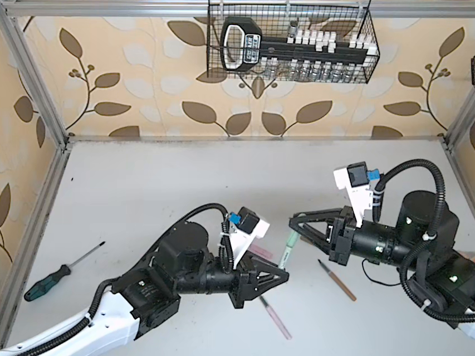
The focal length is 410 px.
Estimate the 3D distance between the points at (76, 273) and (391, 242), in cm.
71.6
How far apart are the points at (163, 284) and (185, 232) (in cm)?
8.6
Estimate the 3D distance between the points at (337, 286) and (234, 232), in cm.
41.2
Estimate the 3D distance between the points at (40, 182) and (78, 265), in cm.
34.0
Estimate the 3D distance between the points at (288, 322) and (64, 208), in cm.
63.9
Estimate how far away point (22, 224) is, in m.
1.076
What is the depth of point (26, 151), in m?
1.070
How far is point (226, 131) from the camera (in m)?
1.245
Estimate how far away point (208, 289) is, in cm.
63.3
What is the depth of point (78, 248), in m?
0.997
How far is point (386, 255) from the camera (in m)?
0.590
